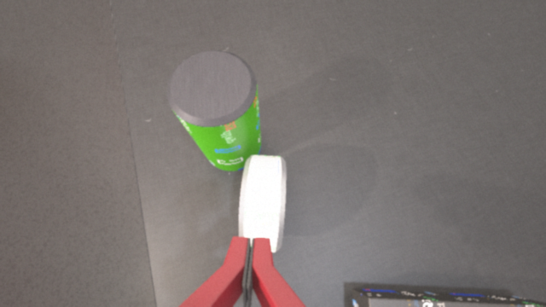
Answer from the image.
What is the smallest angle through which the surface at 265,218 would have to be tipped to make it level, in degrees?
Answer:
26 degrees
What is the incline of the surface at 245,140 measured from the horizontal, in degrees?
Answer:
90 degrees
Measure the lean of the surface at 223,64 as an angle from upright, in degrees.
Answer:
90 degrees
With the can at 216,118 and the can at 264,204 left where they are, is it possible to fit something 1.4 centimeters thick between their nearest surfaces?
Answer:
no
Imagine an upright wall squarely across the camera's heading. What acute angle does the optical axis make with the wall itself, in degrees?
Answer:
20 degrees
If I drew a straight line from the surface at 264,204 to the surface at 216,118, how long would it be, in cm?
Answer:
7.2 centimeters
